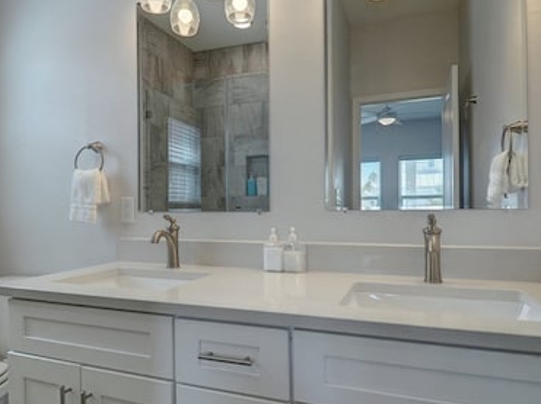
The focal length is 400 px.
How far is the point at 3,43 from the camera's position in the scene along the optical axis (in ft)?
6.68

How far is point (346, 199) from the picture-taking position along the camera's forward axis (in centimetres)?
146

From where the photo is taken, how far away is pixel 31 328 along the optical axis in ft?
3.86

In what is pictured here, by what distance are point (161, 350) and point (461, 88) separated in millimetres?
1204

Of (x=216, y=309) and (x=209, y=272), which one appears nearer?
(x=216, y=309)

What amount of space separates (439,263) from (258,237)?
2.10ft

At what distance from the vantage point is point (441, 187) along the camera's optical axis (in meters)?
1.37

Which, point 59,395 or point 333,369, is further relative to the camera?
point 59,395

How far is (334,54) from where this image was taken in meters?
1.49

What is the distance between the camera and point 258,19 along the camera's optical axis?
1579mm

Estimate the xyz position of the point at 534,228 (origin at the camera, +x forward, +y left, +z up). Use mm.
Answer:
(1298, -807, -82)

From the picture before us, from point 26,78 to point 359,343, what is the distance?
6.62ft

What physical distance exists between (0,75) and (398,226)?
6.84 feet

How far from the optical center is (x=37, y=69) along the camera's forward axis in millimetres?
1946

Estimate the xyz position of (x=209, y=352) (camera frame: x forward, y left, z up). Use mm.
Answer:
(976, 153, -368)

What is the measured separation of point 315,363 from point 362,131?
842 millimetres

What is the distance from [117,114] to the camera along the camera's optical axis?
178 centimetres

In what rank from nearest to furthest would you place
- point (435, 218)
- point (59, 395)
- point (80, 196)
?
point (59, 395)
point (435, 218)
point (80, 196)

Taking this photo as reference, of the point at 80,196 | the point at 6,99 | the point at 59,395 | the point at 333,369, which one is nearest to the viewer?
the point at 333,369

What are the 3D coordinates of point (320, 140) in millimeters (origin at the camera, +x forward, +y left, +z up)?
(1498, -175, 223)

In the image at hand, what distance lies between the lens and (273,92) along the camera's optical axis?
1.55 metres

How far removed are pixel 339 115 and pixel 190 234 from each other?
29.6 inches
